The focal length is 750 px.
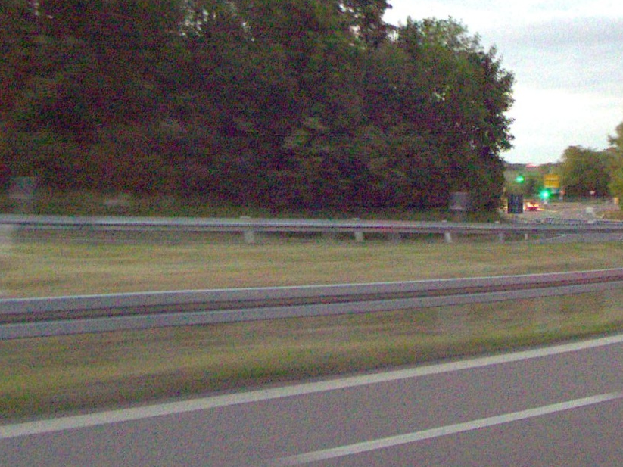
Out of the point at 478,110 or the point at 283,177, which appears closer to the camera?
the point at 283,177

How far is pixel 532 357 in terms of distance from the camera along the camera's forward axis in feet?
27.0

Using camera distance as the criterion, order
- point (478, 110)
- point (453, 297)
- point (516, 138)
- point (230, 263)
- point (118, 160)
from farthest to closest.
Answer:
point (516, 138) → point (478, 110) → point (118, 160) → point (230, 263) → point (453, 297)

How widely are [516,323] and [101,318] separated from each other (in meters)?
7.68

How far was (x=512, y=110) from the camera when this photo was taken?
163 feet

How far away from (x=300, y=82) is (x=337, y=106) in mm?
3213

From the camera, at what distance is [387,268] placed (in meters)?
13.8

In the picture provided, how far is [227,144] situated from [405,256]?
17302mm

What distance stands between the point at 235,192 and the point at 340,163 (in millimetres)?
5254

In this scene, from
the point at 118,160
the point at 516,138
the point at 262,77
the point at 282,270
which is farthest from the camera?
the point at 516,138

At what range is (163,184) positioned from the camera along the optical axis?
1182 inches

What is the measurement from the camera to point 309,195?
108ft

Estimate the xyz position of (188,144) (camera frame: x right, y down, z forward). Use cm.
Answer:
(-506, -358, 3117)

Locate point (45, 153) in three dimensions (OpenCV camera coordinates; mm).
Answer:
(-9952, -2910, 28401)

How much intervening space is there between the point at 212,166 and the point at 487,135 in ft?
78.1

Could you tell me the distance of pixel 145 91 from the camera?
29.5 meters

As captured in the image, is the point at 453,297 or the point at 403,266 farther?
the point at 403,266

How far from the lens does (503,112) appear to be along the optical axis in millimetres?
49389

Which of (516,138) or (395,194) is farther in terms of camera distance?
(516,138)

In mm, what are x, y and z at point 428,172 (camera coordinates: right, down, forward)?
(6042, -3053, 37993)

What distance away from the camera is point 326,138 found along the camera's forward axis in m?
34.0

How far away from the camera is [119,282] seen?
1057cm

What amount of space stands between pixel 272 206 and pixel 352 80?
287 inches
